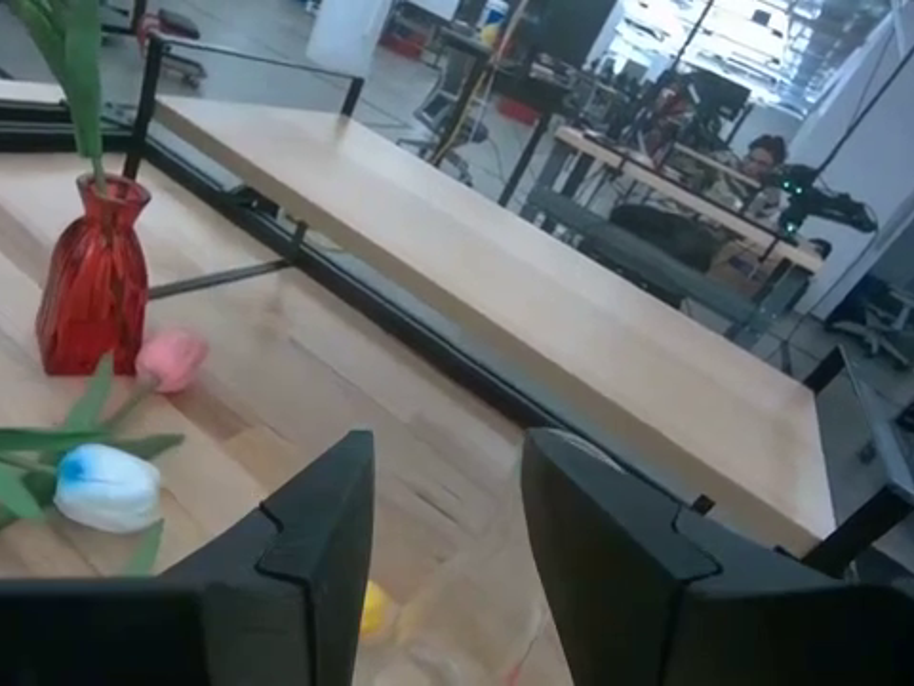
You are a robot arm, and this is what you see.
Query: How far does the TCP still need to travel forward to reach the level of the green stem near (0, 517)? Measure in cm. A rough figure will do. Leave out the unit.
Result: 13
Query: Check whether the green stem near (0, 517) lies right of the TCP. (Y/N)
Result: N
